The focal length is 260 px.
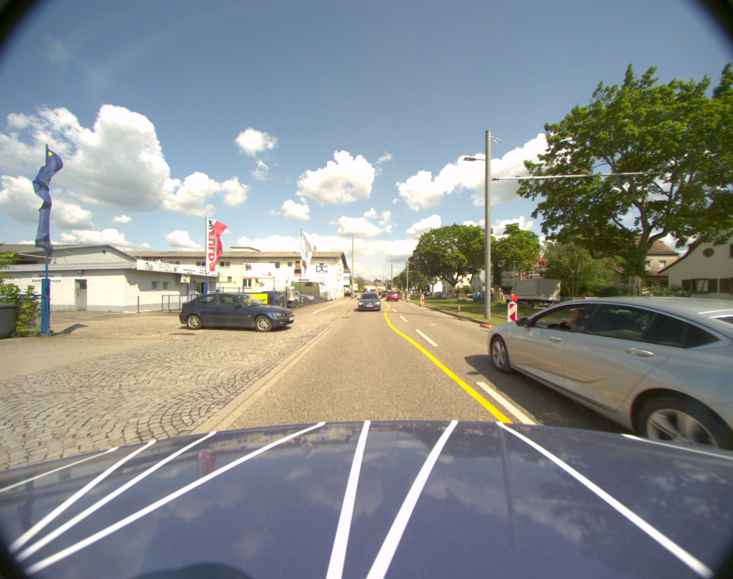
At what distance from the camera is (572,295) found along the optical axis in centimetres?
3330

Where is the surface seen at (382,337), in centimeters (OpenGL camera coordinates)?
(51, -163, -926)

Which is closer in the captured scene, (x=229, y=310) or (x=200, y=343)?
(x=200, y=343)

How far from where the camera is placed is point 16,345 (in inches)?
298

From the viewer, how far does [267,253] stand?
4725cm

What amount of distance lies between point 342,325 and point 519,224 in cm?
2630

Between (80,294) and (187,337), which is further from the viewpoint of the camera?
(80,294)

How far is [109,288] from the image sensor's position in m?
16.0

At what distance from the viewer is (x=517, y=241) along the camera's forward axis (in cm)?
2806

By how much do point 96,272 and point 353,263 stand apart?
36.7 metres

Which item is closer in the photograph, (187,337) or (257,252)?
(187,337)

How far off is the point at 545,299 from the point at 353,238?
34.0m

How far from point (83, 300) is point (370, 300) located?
18534 mm

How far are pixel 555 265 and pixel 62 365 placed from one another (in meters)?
37.9

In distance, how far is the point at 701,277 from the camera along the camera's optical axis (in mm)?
22707

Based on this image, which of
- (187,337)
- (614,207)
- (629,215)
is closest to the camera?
(187,337)

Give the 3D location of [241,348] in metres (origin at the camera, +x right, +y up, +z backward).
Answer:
(-3.65, -1.60, -7.41)

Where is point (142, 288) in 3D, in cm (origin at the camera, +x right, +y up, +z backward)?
(-1513, 23, -1727)

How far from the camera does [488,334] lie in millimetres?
10144

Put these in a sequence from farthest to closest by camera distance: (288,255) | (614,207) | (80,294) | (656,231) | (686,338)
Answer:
(288,255) > (614,207) > (80,294) > (656,231) > (686,338)

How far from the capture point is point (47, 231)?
7469 millimetres

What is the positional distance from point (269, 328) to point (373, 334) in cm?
385

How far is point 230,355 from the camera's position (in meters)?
6.62
